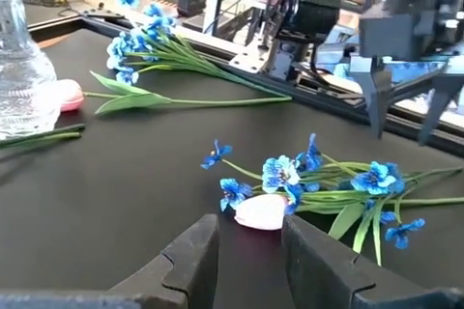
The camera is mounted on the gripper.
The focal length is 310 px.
the pink tulip at [260, 209] breadth (cm): 4
